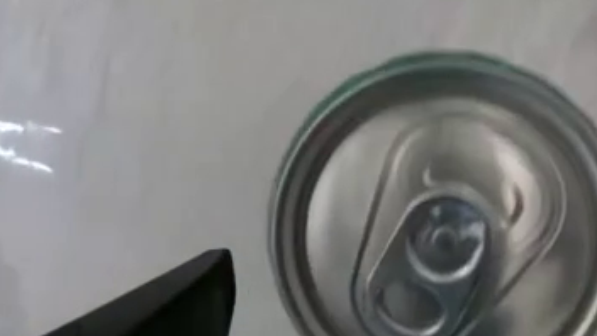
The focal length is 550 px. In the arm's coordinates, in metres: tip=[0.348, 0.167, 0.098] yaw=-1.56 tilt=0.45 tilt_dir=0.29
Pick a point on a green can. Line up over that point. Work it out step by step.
Green can: pixel (448, 230)
Spot straight below the gripper: (442, 255)
Gap right in the image ≈ 0.002 m
Gap up in the image ≈ 0.010 m
Image right, in the arm's axes = (cos(yaw), sin(yaw)) = (cos(-1.56), sin(-1.56)) = (0.011, -1.000)
Image up, in the arm's axes = (-sin(yaw), cos(yaw)) = (1.000, 0.011)
Move = gap right × image right + gap up × image up = 0.002 × (0.011, -1.000) + 0.010 × (1.000, 0.011) = (0.010, -0.002) m
New position = tip + move = (0.348, 0.167) + (0.010, -0.002) = (0.358, 0.165) m
Length of the move = √(0.010² + (-0.002)²) = 0.010 m
Lined up to begin with (within 0.02 m)? 0.010 < 0.02, so yes
